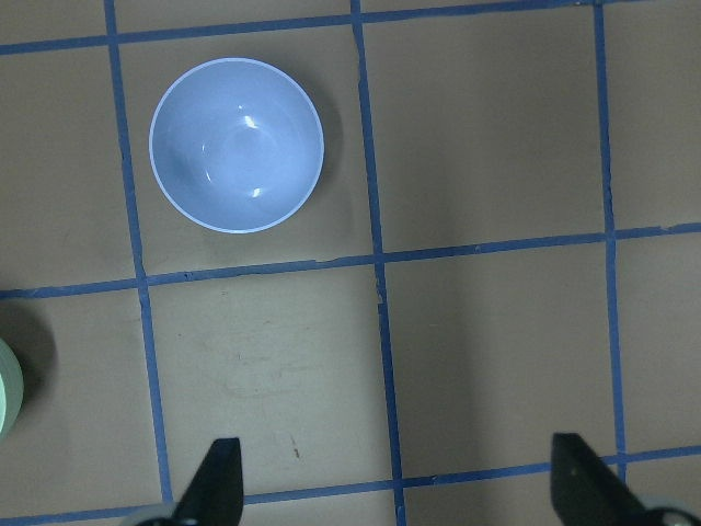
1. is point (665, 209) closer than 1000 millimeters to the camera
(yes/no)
yes
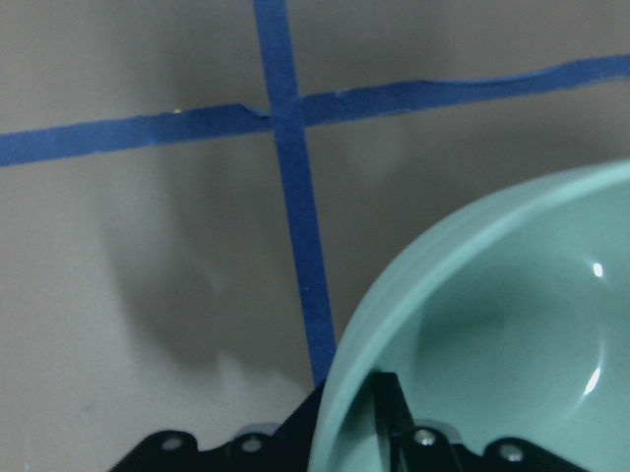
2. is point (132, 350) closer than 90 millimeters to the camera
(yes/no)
no
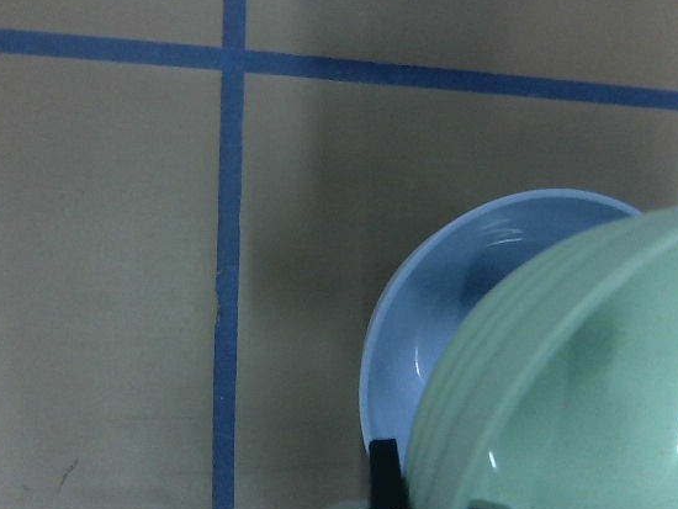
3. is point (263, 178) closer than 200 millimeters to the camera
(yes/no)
no
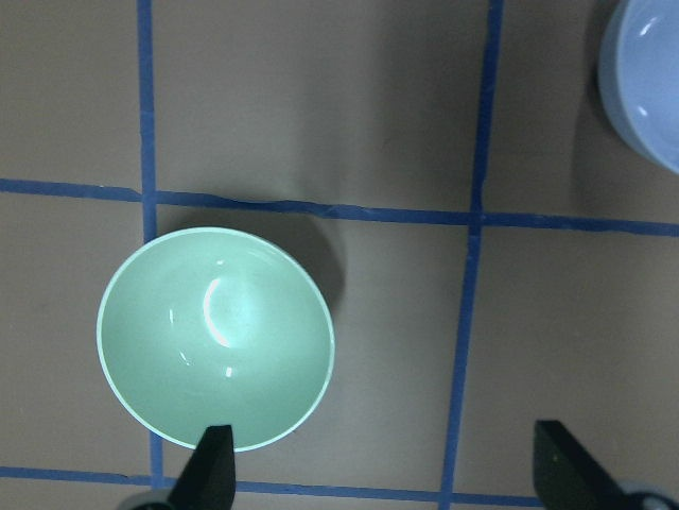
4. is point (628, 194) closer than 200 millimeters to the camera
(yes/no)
no
